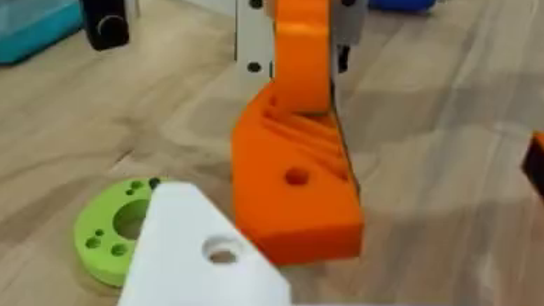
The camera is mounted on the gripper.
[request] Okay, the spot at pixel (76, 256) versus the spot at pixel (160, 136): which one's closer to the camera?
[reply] spot at pixel (76, 256)
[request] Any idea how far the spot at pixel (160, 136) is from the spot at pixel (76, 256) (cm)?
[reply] 14
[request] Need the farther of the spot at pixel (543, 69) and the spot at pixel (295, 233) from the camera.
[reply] spot at pixel (543, 69)
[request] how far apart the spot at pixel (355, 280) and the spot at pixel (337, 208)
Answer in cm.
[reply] 23
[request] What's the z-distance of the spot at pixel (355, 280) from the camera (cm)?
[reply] 35
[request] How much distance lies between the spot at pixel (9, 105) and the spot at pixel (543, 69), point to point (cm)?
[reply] 56
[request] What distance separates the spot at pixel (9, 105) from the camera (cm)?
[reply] 51
